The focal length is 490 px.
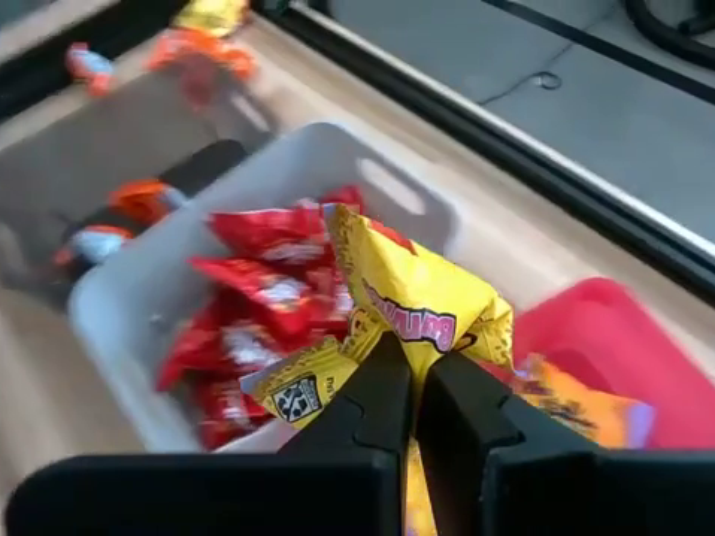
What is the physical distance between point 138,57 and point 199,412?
0.43 meters

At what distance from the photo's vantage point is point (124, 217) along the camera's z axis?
392mm

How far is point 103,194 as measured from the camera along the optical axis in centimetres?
41.6

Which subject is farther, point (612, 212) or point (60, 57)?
point (60, 57)

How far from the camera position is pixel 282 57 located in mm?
500

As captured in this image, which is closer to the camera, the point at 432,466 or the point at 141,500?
the point at 141,500

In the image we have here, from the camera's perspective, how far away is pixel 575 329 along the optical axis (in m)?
0.27

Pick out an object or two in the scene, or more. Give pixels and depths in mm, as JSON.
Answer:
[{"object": "yellow candy packet", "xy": [408, 311], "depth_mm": 93}]

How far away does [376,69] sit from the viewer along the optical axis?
45.7cm

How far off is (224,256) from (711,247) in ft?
1.07

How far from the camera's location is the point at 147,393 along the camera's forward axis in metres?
0.27

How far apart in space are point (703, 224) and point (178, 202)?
141.2 centimetres

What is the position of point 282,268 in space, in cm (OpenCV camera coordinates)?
(-4.8, 0.0, 31.7)

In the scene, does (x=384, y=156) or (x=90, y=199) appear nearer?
(x=384, y=156)

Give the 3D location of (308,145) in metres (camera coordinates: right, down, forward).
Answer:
(-0.033, -0.083, 0.328)

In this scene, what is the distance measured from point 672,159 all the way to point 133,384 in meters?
1.62

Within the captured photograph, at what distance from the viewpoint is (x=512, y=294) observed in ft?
1.06

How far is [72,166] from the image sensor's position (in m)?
0.39
